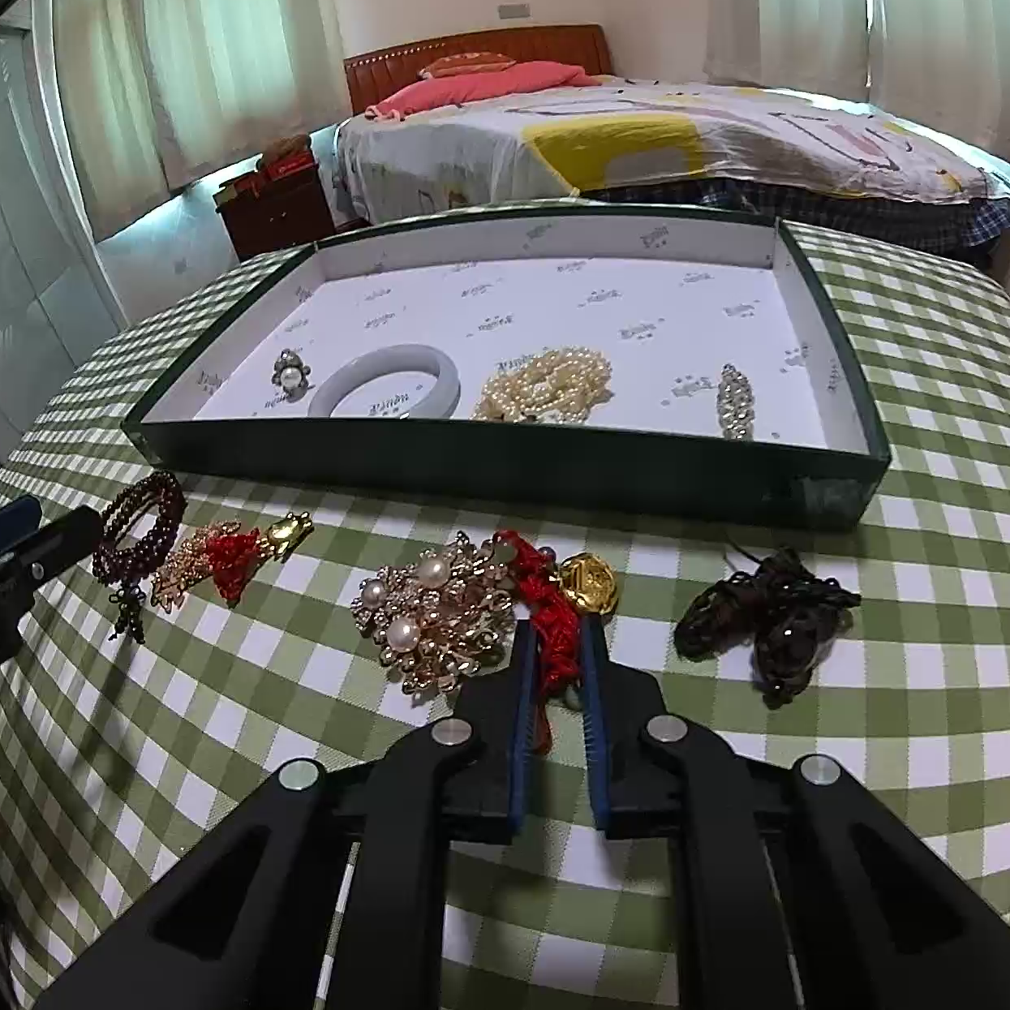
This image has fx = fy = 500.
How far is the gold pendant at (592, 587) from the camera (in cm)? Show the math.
Actual size ≈ 2.0 cm
Opposite edges: (569, 557), (611, 613)
Size in pixels = √((611 - 569)² + (613 - 557)²) = 70 px
Depth = focal length × actual size / size in pixels = 500 × 2.0 / 70 = 14.3 cm
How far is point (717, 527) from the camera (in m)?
0.150
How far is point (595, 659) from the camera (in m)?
0.101
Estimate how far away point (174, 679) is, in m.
0.131
